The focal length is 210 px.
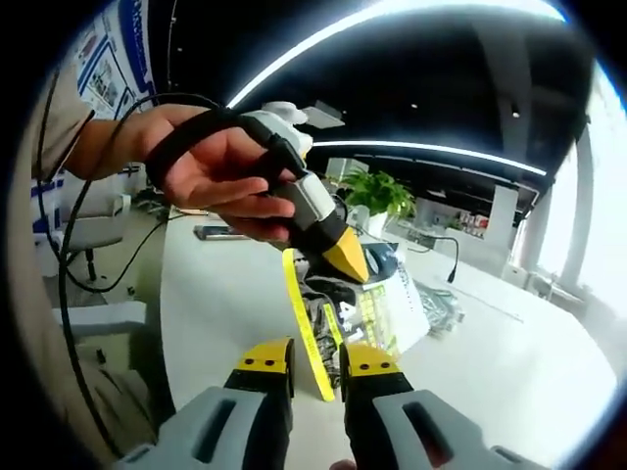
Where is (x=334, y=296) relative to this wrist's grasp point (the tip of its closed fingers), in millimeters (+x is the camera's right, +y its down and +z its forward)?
(-4, -12, 35)

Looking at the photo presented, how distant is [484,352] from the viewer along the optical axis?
0.189 metres

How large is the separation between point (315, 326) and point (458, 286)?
0.501m

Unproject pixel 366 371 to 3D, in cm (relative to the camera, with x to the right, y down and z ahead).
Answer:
(1.8, 5.6, 7.6)

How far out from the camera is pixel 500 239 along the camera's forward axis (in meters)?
3.723

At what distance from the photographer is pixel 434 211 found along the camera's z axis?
4894mm

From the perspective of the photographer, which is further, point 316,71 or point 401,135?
point 401,135

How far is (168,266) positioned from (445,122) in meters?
3.838

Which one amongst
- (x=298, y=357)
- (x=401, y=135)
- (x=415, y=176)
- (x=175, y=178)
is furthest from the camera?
(x=415, y=176)

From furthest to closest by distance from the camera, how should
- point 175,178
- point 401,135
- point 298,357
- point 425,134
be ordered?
point 401,135
point 425,134
point 298,357
point 175,178

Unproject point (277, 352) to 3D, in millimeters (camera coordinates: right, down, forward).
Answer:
(-22, 52, 87)

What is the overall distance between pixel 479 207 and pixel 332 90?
14.574 ft

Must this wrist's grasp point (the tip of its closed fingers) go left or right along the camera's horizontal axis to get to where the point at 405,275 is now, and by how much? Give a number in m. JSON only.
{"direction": "right", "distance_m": 0.074}

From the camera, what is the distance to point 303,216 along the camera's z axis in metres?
0.146

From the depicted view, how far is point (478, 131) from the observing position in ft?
7.661

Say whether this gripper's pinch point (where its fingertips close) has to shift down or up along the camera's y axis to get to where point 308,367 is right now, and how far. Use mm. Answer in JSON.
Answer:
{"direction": "down", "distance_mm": 50}

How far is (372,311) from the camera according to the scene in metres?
0.172

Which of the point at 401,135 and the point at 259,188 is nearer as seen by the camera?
the point at 259,188

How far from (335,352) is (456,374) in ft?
0.478

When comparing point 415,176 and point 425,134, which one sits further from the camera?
point 415,176

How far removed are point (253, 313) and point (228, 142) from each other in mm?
168

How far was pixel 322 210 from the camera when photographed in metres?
0.142

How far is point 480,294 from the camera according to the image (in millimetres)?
443

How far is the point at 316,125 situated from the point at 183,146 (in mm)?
4918

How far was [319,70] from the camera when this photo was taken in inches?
91.10

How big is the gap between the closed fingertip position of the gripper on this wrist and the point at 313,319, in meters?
0.029

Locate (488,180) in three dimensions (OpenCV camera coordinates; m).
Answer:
(4.147, -1.554, 3.896)
